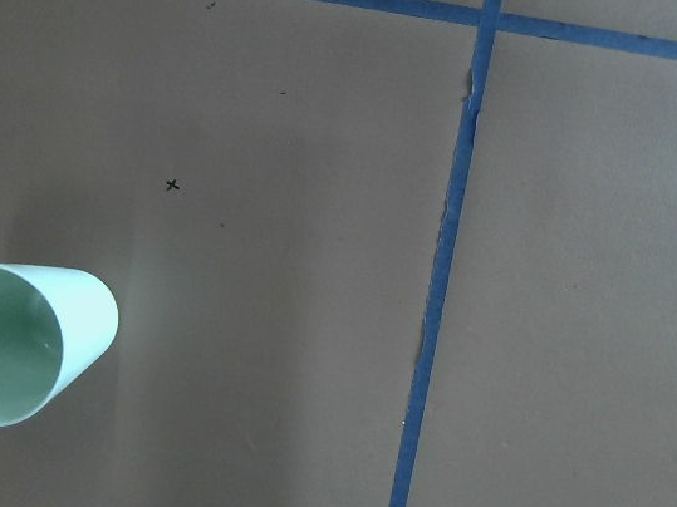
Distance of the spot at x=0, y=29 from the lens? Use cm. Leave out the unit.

34.3

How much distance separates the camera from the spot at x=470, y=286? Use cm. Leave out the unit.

34.0

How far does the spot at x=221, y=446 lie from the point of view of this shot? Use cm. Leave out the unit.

35.3

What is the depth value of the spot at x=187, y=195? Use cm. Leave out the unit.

34.4

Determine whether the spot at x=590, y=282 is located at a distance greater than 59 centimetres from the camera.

no

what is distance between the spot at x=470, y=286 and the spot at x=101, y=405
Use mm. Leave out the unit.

234

